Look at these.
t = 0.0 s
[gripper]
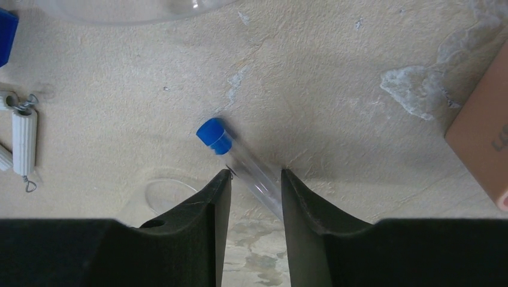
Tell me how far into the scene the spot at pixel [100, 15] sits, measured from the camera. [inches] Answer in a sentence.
The picture puts the spot at pixel [100, 15] at a depth of 4.5 in.

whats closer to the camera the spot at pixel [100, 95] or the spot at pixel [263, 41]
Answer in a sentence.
Of the spot at pixel [100, 95] and the spot at pixel [263, 41], the camera is closer to the spot at pixel [263, 41].

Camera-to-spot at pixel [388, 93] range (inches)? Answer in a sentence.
Relative to the camera, the spot at pixel [388, 93] sits at a depth of 4.6 in.

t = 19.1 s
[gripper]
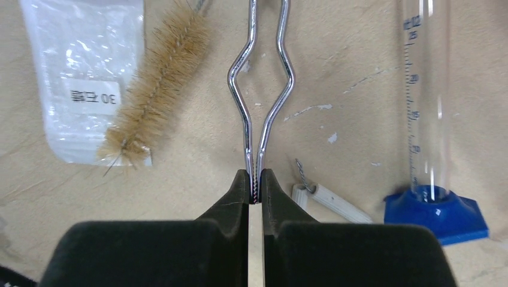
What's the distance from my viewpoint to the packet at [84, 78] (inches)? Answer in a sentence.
In this image, the depth of the packet at [84, 78] is roughly 5.7 in.

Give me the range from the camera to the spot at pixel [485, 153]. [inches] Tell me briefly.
The depth of the spot at pixel [485, 153] is 7.0 in.

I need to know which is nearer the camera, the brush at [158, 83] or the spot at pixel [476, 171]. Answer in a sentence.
Of the brush at [158, 83] and the spot at pixel [476, 171], the camera is closer to the brush at [158, 83].

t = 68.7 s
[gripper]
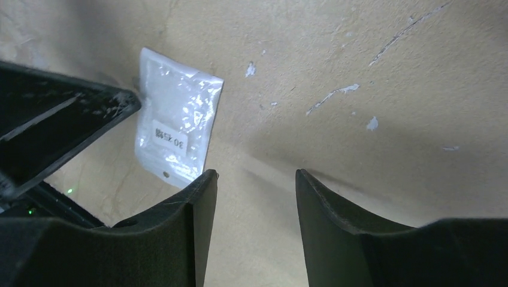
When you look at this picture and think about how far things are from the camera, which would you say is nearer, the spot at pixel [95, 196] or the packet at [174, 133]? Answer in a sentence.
Of the spot at pixel [95, 196] and the packet at [174, 133], the one in front from the camera's view is the packet at [174, 133].

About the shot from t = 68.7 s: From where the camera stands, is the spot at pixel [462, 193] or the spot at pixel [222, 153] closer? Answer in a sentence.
Of the spot at pixel [462, 193] and the spot at pixel [222, 153], the shallower in depth is the spot at pixel [462, 193].

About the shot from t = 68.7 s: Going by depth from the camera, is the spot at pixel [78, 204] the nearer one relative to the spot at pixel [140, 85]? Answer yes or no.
No.

